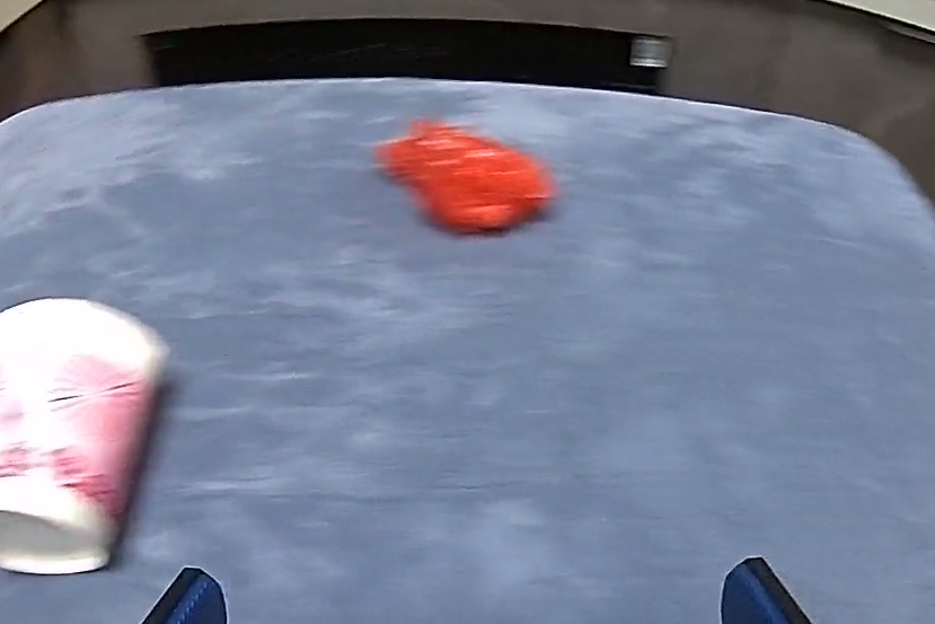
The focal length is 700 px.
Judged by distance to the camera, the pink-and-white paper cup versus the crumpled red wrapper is closer.
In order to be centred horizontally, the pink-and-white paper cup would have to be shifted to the right.
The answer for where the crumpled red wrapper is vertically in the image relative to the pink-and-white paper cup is up.
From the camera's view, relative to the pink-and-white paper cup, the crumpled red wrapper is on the right.
